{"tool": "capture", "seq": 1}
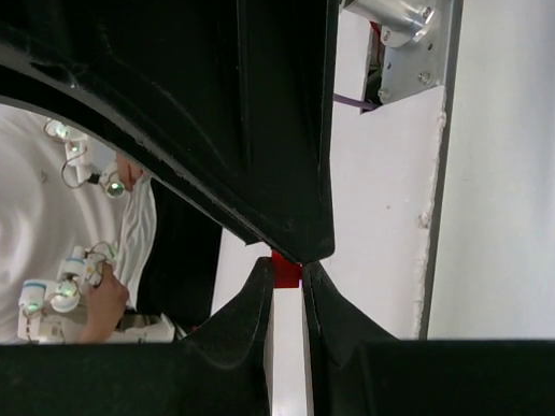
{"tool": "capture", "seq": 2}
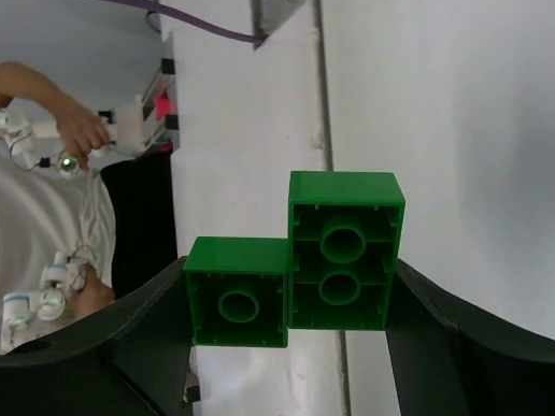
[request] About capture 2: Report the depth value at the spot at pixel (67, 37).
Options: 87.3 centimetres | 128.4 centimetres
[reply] 128.4 centimetres
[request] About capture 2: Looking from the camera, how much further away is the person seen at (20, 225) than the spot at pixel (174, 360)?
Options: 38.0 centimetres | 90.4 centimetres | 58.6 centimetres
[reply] 90.4 centimetres
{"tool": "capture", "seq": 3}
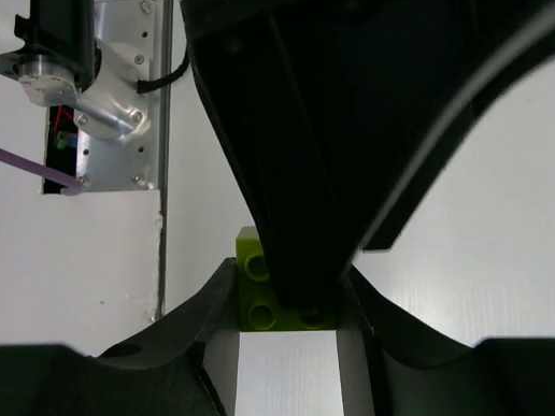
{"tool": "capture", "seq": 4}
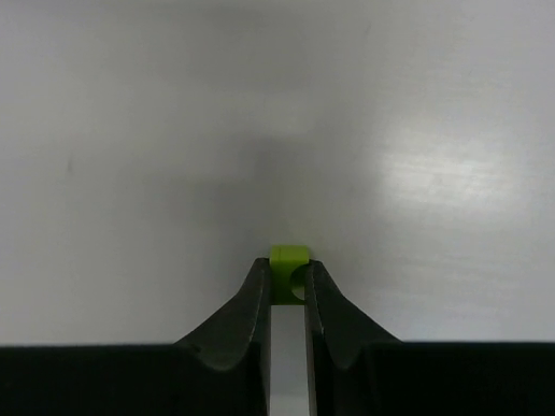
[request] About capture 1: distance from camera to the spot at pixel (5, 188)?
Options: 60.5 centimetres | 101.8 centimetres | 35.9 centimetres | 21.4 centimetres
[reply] 101.8 centimetres
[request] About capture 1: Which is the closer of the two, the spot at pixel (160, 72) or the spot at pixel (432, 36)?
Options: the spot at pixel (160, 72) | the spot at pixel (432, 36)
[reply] the spot at pixel (160, 72)
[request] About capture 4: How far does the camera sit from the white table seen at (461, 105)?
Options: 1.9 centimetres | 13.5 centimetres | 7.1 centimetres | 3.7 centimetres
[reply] 13.5 centimetres
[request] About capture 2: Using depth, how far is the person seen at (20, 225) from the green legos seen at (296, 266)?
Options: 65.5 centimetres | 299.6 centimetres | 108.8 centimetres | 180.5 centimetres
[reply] 108.8 centimetres
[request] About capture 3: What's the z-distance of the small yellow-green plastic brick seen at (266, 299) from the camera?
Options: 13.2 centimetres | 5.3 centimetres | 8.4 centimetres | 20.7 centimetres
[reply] 13.2 centimetres
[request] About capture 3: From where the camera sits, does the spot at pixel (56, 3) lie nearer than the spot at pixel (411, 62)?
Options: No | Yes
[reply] No
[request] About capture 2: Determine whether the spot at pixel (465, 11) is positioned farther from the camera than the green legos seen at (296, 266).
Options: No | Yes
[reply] Yes
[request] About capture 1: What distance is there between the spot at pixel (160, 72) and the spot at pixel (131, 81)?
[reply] 0.7 centimetres
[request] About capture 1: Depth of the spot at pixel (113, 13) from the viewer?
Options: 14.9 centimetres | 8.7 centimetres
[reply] 8.7 centimetres
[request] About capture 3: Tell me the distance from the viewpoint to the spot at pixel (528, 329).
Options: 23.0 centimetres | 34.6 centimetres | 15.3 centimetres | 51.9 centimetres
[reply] 34.6 centimetres
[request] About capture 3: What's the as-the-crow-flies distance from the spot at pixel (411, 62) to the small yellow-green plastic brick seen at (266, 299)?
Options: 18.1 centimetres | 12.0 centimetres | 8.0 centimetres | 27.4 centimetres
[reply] 8.0 centimetres
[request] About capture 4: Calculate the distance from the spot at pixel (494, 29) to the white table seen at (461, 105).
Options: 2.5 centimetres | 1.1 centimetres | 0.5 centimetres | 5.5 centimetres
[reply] 2.5 centimetres
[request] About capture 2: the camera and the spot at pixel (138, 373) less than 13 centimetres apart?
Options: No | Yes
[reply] Yes
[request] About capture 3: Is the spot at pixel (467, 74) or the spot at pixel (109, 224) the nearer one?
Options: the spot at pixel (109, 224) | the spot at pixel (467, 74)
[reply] the spot at pixel (467, 74)
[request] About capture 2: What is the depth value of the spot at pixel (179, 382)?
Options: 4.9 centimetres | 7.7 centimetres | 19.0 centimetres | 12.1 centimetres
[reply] 12.1 centimetres
